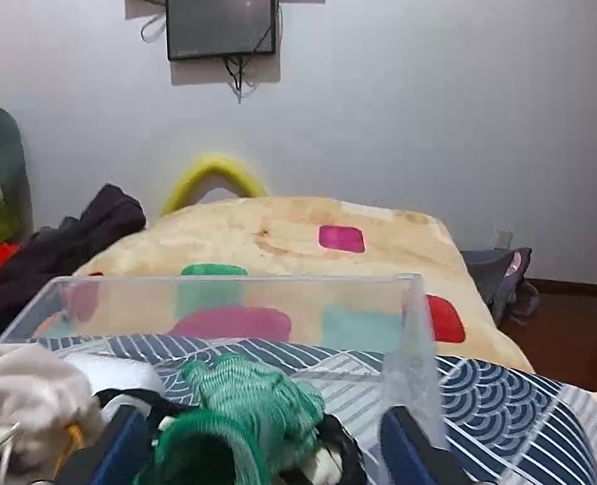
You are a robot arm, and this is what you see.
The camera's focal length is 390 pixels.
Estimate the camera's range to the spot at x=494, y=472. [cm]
17 centimetres.
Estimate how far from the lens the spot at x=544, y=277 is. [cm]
173 centimetres.
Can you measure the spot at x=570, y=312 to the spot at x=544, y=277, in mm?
224 millimetres.
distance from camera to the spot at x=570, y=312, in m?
1.61 metres.
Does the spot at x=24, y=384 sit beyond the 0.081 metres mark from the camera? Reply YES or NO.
YES.
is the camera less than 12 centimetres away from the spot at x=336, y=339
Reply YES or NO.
NO.
